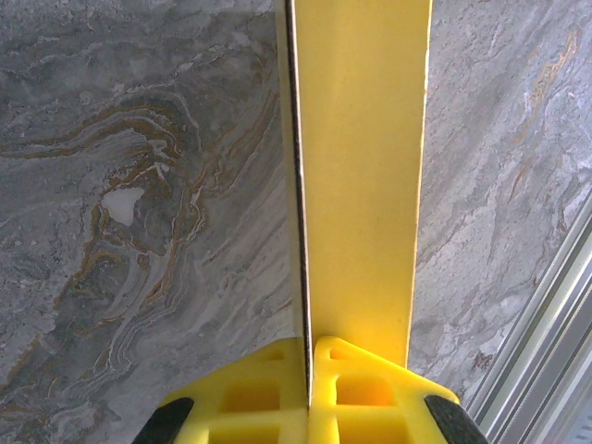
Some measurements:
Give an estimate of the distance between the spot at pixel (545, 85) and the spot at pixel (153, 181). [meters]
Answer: The Euclidean distance from the spot at pixel (545, 85) to the spot at pixel (153, 181) measures 0.251 meters.
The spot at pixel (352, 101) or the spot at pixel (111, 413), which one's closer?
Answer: Between the spot at pixel (352, 101) and the spot at pixel (111, 413), the nearer to the camera turns out to be the spot at pixel (352, 101).
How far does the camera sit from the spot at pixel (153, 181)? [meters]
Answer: Measured from the camera, the spot at pixel (153, 181) is 0.190 meters away.
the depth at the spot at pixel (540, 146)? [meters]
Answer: Seen from the camera, the spot at pixel (540, 146) lies at a depth of 0.246 meters.
